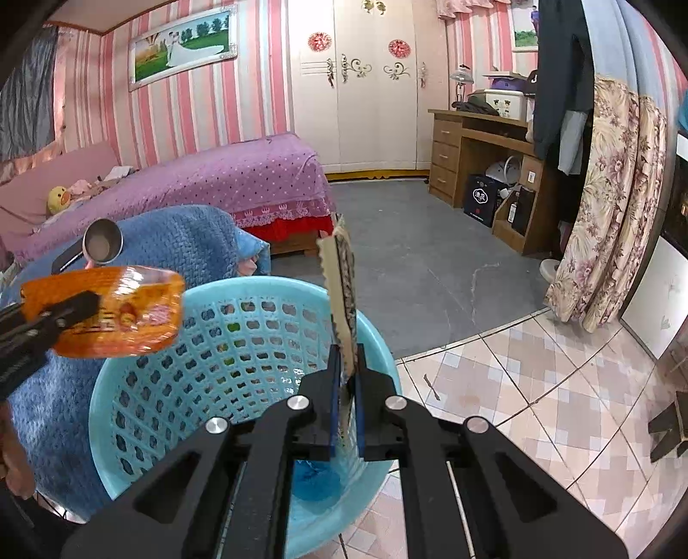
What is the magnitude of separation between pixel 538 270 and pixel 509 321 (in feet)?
1.69

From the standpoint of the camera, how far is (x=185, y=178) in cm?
92.6

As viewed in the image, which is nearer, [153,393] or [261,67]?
[153,393]

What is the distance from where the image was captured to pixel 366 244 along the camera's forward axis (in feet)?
4.51

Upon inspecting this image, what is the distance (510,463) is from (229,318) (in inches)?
10.83

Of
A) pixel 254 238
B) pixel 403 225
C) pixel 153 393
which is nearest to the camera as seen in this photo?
pixel 153 393

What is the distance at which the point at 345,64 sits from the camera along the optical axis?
175.9 cm

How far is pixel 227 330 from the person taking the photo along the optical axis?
270 millimetres

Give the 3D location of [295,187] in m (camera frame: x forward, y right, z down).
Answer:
(1.003, -0.197, -0.382)

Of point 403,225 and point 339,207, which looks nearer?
point 403,225

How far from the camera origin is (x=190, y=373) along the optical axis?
0.835 ft

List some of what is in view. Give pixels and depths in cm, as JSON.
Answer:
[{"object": "tiled floor", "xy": [537, 408], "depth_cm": 56.1}, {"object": "grey floor", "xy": [421, 258], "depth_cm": 124.4}, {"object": "wardrobe", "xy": [370, 86], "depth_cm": 192.3}]

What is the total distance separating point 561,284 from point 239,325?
102.9cm

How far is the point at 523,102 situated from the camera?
3.715 ft

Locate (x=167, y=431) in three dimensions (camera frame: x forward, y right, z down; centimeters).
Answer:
(20.6, -19.2, 16.2)

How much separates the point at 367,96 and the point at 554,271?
2.07 meters

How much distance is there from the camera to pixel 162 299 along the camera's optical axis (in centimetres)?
15.5

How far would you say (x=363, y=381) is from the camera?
0.306 ft
